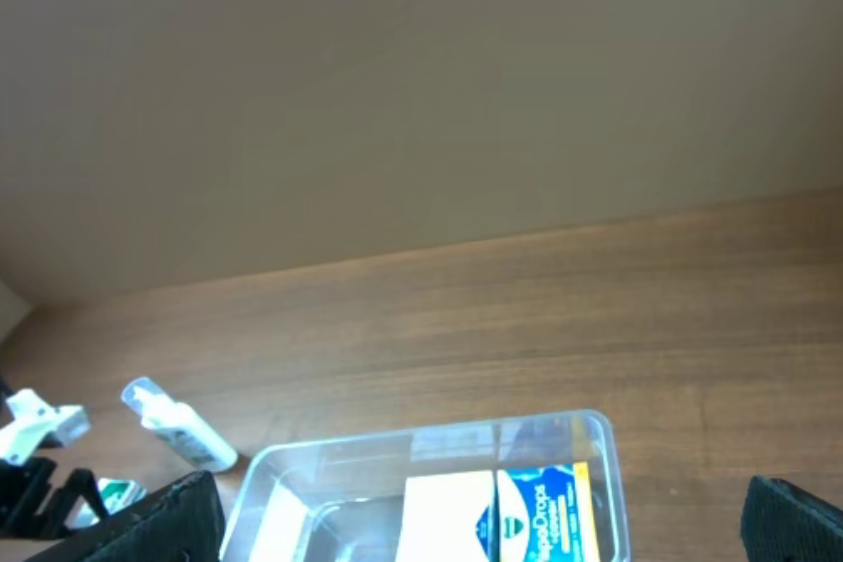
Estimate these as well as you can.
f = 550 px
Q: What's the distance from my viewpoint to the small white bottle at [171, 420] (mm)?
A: 548
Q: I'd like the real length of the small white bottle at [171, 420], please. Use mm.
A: 139
